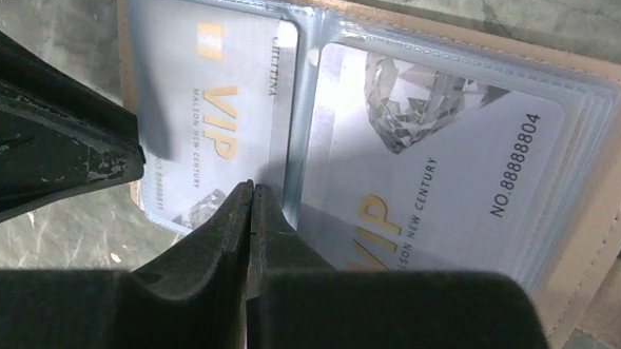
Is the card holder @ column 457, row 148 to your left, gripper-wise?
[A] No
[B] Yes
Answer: [A] No
